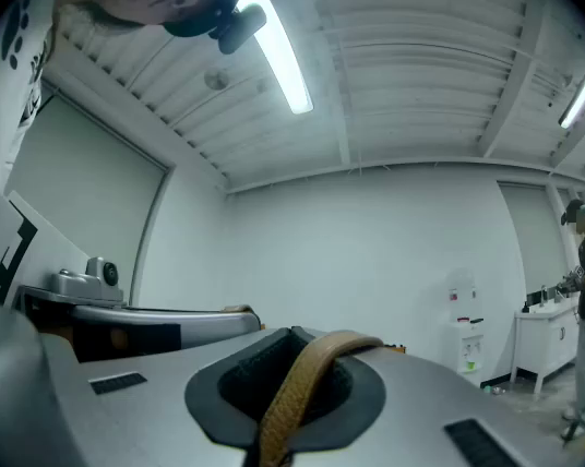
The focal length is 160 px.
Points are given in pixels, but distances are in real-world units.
I want to know how far the spot at pixel (302, 158) is from the spot at pixel (424, 343). Answer in a sentence.

Between the spot at pixel (302, 158) and the spot at pixel (424, 343), the distance is 2.63 m.

Determine whether the spot at pixel (302, 158) is positioned at a distance of less than 1 m from the camera.

no

Measure the spot at pixel (432, 231) to the spot at pixel (436, 204), straight line. Answer in a sentence.

The spot at pixel (432, 231) and the spot at pixel (436, 204) are 0.38 m apart.

Please determine whether the spot at pixel (384, 120) is closer to the camera than the spot at pixel (424, 343).

no

Camera-to-spot at pixel (436, 204) range? Answer in a sentence.

Along the camera's viewing axis, the spot at pixel (436, 204) is 1.62 m out.

what is distance of the spot at pixel (432, 231) to the camera
Answer in a sentence.

Looking through the camera, the spot at pixel (432, 231) is about 1.54 m away.

Between the spot at pixel (310, 165) and the spot at pixel (384, 120), how far is it? Answer in a sentence.

A straight line from the spot at pixel (384, 120) to the spot at pixel (310, 165) would be 1.09 m long.

